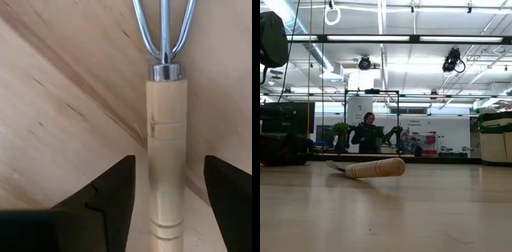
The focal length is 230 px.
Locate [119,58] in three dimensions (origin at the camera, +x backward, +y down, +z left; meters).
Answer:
(-0.101, -0.030, 0.003)

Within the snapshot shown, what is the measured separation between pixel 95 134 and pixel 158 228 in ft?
0.183

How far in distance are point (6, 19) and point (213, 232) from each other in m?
0.147

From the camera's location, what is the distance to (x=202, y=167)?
11.0 centimetres

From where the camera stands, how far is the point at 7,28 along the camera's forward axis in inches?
4.12

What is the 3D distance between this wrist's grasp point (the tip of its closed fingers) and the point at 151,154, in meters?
0.015

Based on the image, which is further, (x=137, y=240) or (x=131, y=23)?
(x=137, y=240)

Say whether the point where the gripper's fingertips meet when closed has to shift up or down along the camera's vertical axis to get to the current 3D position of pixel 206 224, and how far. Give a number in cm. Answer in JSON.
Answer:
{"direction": "down", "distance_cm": 3.5}

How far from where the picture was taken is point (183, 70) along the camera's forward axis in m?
0.095

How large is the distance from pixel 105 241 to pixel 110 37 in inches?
3.09

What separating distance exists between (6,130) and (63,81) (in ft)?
0.135

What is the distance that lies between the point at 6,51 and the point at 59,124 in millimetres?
40

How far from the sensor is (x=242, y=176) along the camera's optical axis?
7.4 centimetres

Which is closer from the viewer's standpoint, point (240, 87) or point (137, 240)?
point (240, 87)

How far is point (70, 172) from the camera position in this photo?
12.3 cm

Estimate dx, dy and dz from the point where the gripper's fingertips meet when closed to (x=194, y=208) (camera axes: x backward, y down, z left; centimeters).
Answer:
(-1.1, 2.5, -1.5)

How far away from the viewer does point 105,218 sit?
0.201 feet

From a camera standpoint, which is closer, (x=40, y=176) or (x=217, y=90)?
(x=217, y=90)

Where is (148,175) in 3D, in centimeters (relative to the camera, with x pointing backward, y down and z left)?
(-10.7, 2.3, -1.1)

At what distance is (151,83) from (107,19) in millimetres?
33

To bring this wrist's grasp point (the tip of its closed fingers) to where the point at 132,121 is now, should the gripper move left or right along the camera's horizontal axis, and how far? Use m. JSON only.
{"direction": "left", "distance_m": 0.019}

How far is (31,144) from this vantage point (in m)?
0.122

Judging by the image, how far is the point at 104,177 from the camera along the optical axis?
0.269 feet

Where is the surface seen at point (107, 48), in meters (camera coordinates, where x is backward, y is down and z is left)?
(-0.100, -0.034, 0.008)

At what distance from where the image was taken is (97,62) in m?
0.103
